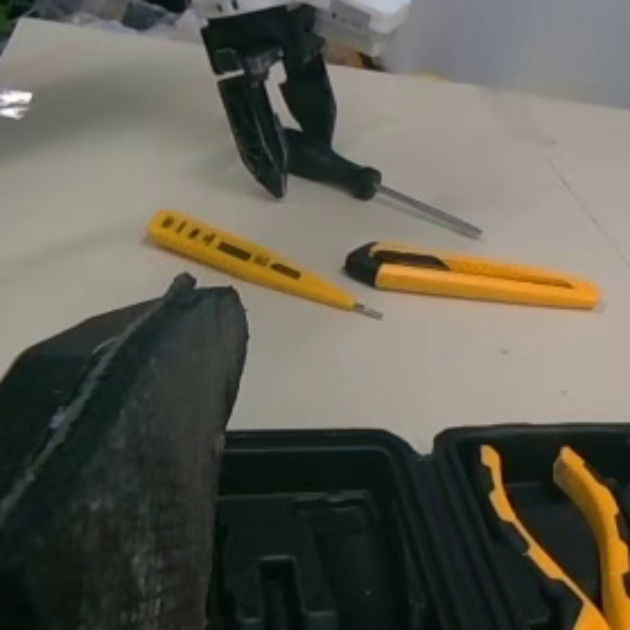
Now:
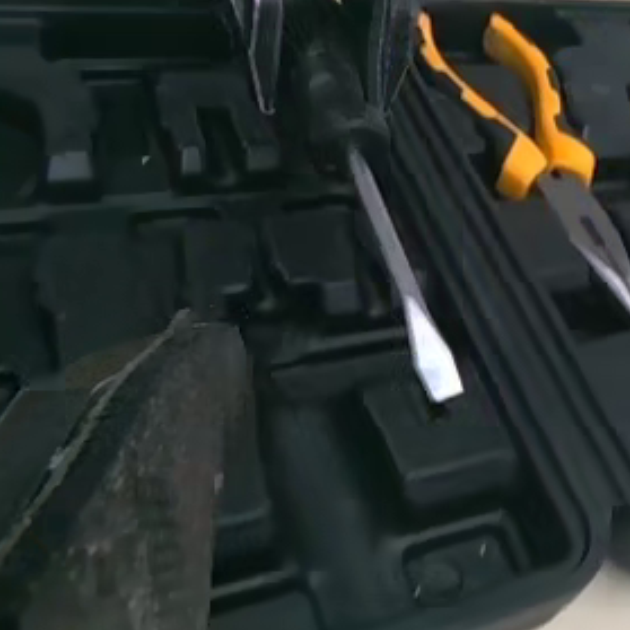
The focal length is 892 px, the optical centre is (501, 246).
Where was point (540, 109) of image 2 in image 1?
[608, 567]
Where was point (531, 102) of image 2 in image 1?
[599, 557]
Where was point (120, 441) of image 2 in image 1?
on the gripper
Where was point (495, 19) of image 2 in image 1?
[564, 452]
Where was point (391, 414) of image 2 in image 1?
out of view
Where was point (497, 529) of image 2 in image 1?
out of view
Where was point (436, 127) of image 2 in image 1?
[499, 594]
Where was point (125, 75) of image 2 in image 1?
hidden
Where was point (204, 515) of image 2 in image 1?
on the gripper
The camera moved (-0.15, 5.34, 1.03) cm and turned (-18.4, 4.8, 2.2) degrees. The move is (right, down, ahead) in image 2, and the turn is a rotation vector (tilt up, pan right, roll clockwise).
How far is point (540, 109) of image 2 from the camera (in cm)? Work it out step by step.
Match in image 1: (608, 567)
Lens distortion: small
With the camera's turn undone = (608, 567) rotated by (18.4, -4.8, -2.2) degrees = (534, 264)
Parallax in y = 264 − 109 = 155 px
Pixels from centre = 264 − 246 = 18 px
Depth = (focal length × move down − pixels from centre × move ahead) ÷ parallax = (892 × 5.34 − 18 × 1.03) ÷ 155 = (4763.28 − 18.54) ÷ 155 = 4744.74 ÷ 155 = 30.6 cm
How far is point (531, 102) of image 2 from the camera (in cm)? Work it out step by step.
Match in image 1: (599, 557)
Lens distortion: small
With the camera's turn undone = (599, 557) rotated by (18.4, -4.8, -2.2) degrees = (526, 256)
Parallax in y = 256 − 102 = 154 px
Pixels from centre = 256 − 246 = 10 px
Depth = (focal length × move down − pixels from centre × move ahead) ÷ parallax = (892 × 5.34 − 10 × 1.03) ÷ 154 = (4763.28 − 10.3) ÷ 154 = 4752.98 ÷ 154 = 30.9 cm
